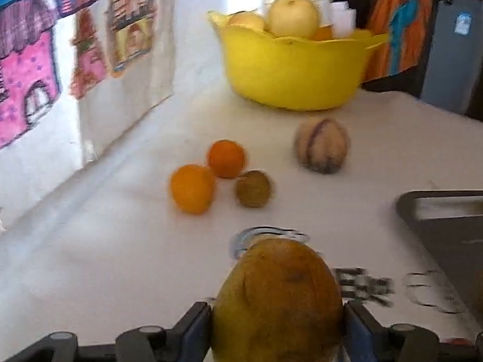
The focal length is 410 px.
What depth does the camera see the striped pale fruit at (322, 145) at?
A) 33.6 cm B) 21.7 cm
A) 33.6 cm
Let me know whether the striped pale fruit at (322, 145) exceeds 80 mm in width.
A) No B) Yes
A) No
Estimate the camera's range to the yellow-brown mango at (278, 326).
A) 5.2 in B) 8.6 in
A) 5.2 in
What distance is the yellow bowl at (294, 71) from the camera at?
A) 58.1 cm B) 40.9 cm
B) 40.9 cm
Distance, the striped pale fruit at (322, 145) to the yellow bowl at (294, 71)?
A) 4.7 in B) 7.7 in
A) 4.7 in
